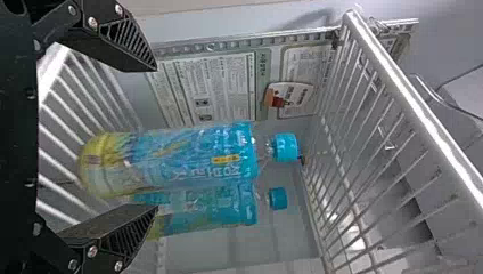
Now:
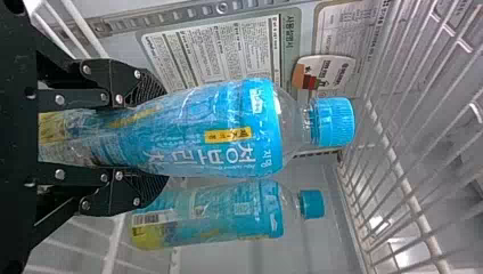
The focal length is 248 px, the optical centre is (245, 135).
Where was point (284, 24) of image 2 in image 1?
[258, 59]
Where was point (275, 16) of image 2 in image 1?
[251, 53]
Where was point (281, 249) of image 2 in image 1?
[255, 239]
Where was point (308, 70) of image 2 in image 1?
[276, 93]
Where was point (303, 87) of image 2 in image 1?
[273, 105]
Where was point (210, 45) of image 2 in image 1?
[199, 72]
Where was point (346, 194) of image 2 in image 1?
[308, 192]
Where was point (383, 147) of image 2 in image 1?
[332, 153]
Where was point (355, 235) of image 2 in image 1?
[315, 225]
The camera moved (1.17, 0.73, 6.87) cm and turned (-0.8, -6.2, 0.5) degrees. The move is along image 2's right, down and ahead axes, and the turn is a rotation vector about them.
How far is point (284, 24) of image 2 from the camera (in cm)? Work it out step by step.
In image 1: (258, 59)
Lens distortion: small
Without the rotation = (258, 59) rotated by (0.8, 6.2, -0.5) degrees = (285, 54)
Parallax in y = 54 − 24 = 30 px
Pixels from centre = 54 − 135 = -81 px
Depth = (focal length × move down − pixels from centre × move ahead) / parallax = (248 × 0.73 − (-81) × 6.87) / 30 = (181.04 − (-556.47)) / 30 = 737.51 / 30 = 24.6 cm
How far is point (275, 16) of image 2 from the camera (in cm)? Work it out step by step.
In image 1: (251, 53)
Lens distortion: small
Without the rotation = (251, 53) rotated by (0.8, 6.2, -0.5) degrees = (277, 48)
Parallax in y = 48 − 16 = 32 px
Pixels from centre = 48 − 135 = -87 px
Depth = (focal length × move down − pixels from centre × move ahead) / parallax = (248 × 0.73 − (-87) × 6.87) / 32 = (181.04 − (-597.69)) / 32 = 778.73 / 32 = 24.3 cm
